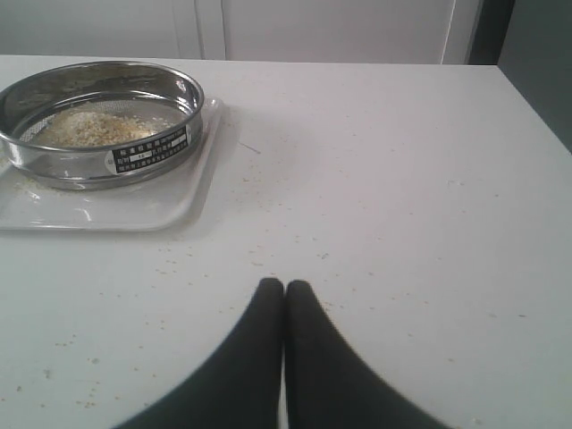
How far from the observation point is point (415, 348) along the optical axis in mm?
288

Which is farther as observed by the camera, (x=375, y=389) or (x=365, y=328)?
(x=365, y=328)

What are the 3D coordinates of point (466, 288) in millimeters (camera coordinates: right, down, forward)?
(134, 69, 328)

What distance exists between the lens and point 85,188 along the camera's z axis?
1.365 feet

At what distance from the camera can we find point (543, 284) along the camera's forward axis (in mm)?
330

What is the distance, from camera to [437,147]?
48.7 centimetres

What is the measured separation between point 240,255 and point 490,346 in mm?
190

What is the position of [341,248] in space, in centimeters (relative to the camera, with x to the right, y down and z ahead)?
(4.7, 4.4, 36.2)

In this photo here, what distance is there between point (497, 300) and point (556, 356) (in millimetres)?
49

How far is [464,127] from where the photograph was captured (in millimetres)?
523

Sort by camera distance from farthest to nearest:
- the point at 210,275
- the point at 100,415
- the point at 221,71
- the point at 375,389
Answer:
1. the point at 221,71
2. the point at 210,275
3. the point at 100,415
4. the point at 375,389

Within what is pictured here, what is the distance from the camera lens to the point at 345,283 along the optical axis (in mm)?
333

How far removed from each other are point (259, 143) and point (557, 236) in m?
0.302

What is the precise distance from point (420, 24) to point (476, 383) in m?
0.764

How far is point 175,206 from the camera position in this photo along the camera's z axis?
41.0cm

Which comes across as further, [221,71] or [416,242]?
[221,71]

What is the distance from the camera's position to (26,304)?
323mm

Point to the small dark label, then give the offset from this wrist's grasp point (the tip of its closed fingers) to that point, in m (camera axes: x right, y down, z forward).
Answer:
(150, 147), offset (-0.126, -0.076, 0.295)
